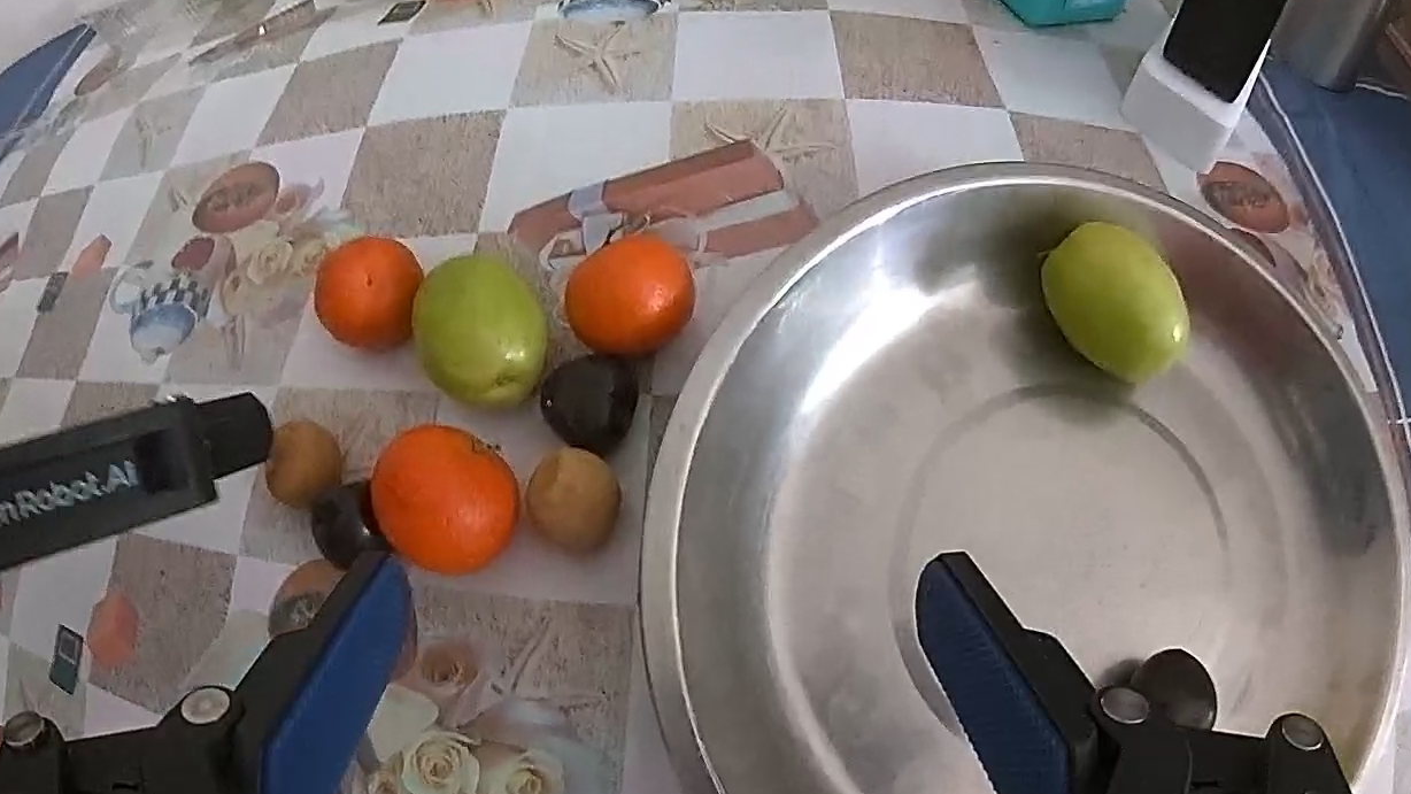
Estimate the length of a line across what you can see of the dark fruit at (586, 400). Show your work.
Actual size: about 2.6 cm
Edge pixels: (540, 389), (634, 413)
Apparent size = sqrt((634 - 540)^2 + (413 - 389)^2) = 97 px
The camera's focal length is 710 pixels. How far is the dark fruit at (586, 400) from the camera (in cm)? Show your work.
Distance = focal length * actual size / apparent size = 710 * 2.6 / 97 = 19.0 cm
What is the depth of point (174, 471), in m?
0.11
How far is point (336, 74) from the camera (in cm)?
29.6
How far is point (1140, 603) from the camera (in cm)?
15.6
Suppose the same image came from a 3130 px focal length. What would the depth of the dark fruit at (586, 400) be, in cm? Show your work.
Distance = focal length * actual size / apparent size = 3130 * 2.6 / 97 = 83.9 cm
